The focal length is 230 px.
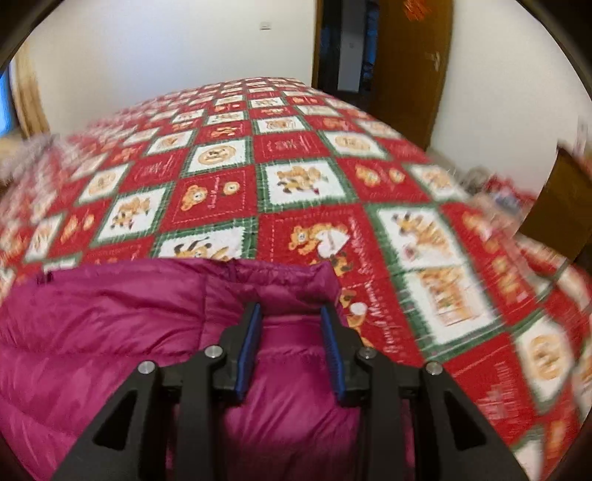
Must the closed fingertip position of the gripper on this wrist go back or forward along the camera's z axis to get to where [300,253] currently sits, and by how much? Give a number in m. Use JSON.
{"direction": "forward", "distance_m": 0.035}

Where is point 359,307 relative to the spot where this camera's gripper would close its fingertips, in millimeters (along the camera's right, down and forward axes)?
(43, -2, 7)

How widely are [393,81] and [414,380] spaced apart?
254.8 centimetres

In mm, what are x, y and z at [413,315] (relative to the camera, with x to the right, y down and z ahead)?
(82, 42, 130)

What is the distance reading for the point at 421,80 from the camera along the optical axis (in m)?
1.30

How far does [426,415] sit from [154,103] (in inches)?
43.29

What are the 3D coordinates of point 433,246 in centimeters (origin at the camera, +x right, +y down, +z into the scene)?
(12.6, -0.5, 17.0)

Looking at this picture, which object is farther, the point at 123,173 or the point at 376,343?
the point at 123,173

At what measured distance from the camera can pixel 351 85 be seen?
122.22 inches

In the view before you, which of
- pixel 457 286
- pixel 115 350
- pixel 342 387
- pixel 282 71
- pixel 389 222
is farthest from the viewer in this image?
pixel 282 71

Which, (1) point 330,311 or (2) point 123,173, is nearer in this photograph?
(1) point 330,311

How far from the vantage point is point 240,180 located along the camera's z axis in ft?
0.76

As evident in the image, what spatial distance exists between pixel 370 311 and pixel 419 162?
0.875 ft

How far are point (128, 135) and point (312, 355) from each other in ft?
1.91

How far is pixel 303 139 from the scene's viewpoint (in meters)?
0.30

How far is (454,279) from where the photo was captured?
0.15 meters

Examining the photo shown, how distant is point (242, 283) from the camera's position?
0.14 meters

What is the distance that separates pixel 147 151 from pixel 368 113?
268.9 cm

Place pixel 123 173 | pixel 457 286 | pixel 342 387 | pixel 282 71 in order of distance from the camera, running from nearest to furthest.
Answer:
pixel 342 387 → pixel 457 286 → pixel 123 173 → pixel 282 71

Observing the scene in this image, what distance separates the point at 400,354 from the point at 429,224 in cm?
13.6

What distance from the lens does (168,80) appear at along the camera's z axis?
1290 millimetres

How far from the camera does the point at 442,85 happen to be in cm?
117.6

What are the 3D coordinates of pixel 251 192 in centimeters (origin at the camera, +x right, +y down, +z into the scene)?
(-3.7, -5.9, 21.6)

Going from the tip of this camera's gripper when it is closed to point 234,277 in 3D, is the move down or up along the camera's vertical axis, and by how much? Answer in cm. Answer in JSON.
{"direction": "up", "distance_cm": 2.1}

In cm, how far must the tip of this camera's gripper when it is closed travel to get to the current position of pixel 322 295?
2.2

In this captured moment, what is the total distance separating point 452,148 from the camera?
1397mm

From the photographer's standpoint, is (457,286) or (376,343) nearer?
(376,343)
